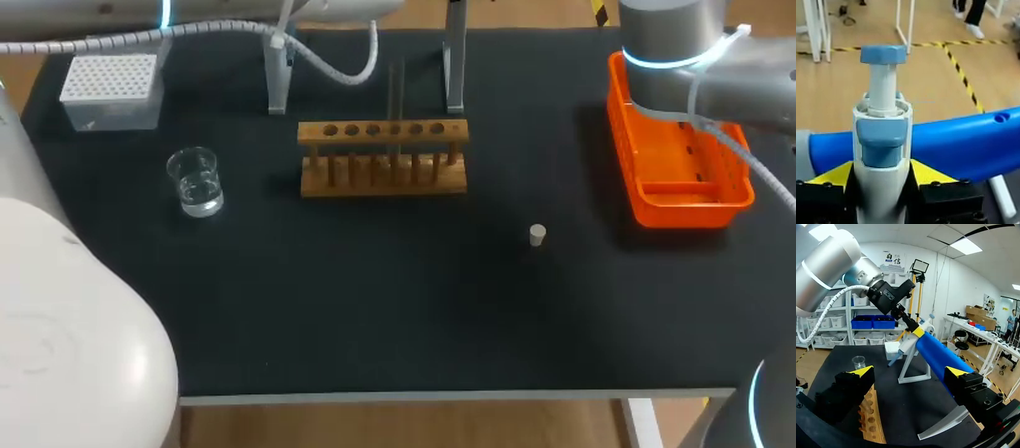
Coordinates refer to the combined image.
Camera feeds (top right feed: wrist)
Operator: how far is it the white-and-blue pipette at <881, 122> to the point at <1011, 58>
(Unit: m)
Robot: 2.31
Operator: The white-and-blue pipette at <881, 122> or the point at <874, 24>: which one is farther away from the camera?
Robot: point at <874, 24>
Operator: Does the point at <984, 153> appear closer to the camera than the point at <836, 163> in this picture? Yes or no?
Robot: No.
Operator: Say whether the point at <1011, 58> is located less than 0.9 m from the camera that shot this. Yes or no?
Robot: No.
